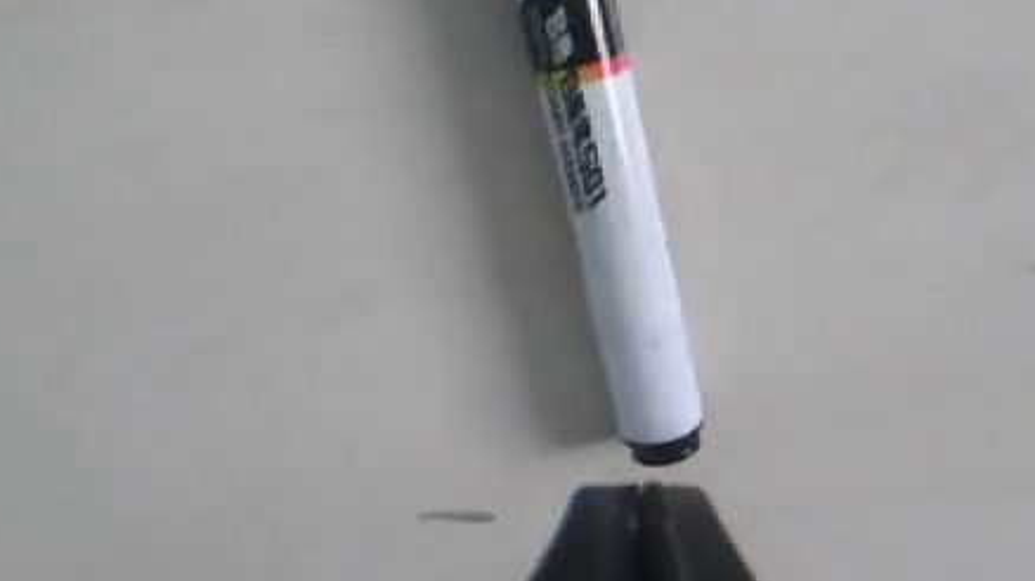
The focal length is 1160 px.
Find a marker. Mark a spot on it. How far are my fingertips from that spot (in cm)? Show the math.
Where the fingertips would meet: at (654, 574), depth ≈ 12.0 cm
Marker: at (599, 152), depth ≈ 17.8 cm
Ahead = object depth - fingertip depth = 17.8 - 12.0 = 5.8 cm
Right of the fingertips ≈ -0.8 cm
Down from the fingertips ≈ -4.9 cm
Straight-line distance = √(ahead² + right² + down²) = √(5.8² + (-0.8)² + (-4.9)²) = 7.6 cm
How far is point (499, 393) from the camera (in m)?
0.204
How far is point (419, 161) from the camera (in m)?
0.188
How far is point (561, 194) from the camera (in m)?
0.193
